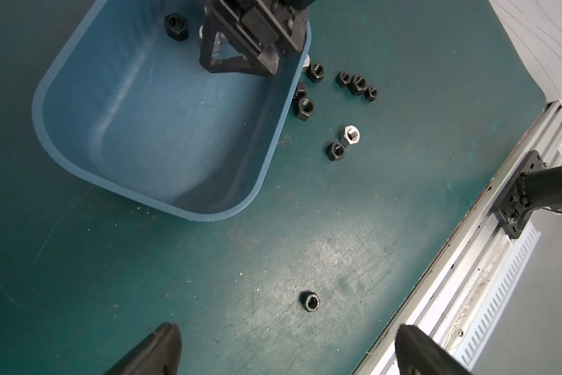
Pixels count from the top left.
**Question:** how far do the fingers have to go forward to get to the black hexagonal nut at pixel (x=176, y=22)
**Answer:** 24.4 centimeters

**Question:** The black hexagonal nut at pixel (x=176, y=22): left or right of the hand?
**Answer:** Left

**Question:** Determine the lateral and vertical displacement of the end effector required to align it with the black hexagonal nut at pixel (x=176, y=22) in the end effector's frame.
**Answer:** Left by 11.9 centimeters, up by 13.6 centimeters

